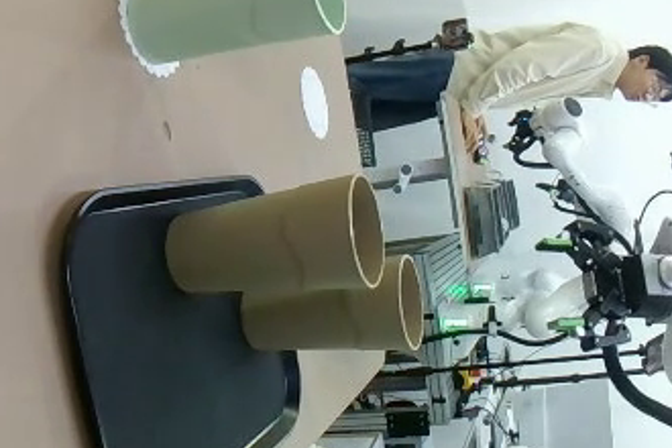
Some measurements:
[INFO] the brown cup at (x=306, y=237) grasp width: 0.073 m
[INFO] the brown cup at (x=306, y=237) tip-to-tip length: 0.170 m
